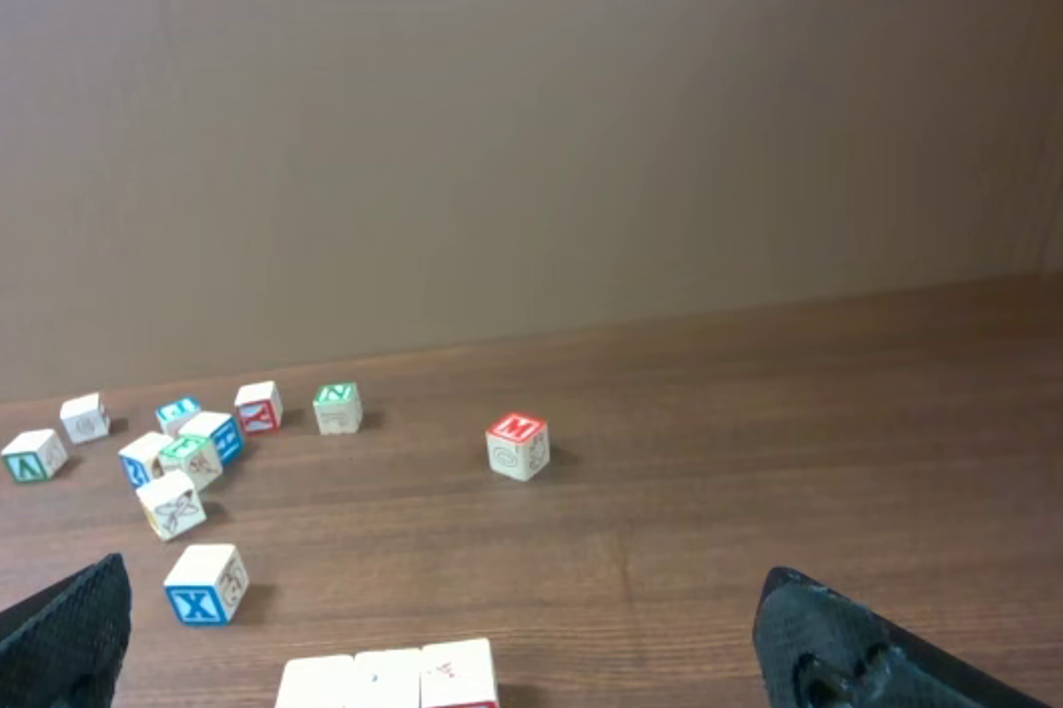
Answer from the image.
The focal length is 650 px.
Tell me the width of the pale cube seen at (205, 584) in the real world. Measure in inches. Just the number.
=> 1.7
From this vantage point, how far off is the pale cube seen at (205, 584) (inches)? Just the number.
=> 13.3
